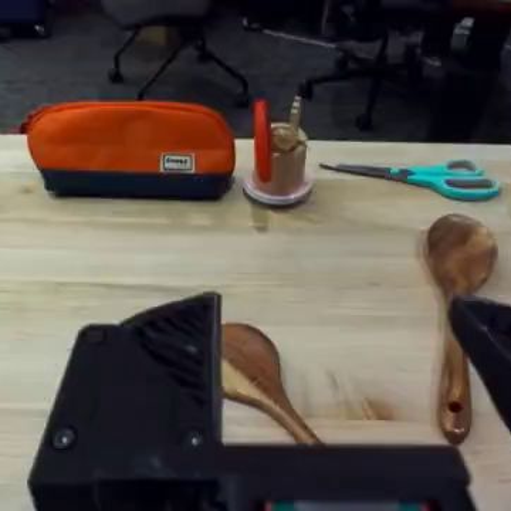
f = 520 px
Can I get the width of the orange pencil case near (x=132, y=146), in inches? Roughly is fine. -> Probably around 4 inches.
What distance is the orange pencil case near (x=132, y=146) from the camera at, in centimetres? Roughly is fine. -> Around 57 centimetres.
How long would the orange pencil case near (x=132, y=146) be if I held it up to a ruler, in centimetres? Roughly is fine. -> around 23 centimetres
